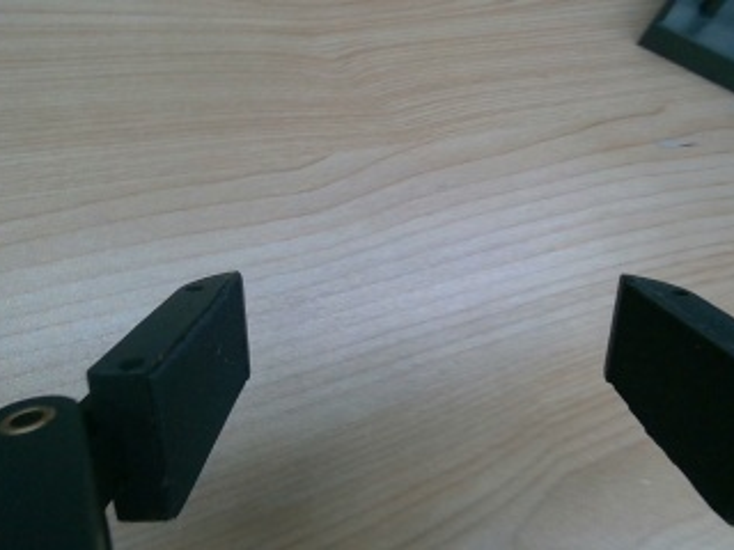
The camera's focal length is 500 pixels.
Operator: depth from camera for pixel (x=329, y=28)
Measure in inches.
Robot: 8.1 in
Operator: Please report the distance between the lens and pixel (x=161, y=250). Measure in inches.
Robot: 5.8 in
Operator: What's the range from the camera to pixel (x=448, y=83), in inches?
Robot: 8.0 in
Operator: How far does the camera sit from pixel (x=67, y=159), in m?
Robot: 0.157 m
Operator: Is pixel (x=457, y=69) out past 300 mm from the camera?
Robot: nope
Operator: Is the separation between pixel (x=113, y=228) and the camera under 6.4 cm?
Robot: nope
